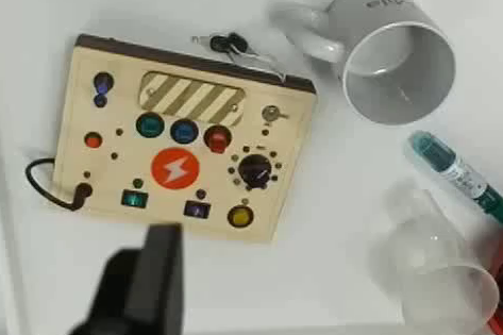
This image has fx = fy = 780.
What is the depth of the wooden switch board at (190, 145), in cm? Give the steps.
Real span ~ 19.7 cm
Edge pixels: (61, 119), (297, 167)
Apparent span = sqrt((297 - 61)**2 + (167 - 119)**2) = 241 px
Distance from the camera = focal length * real span / apparent span = 780 * 19.7 / 241 = 63.8 cm
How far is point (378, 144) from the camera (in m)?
0.674
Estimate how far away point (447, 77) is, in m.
0.583
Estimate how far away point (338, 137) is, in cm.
66.9
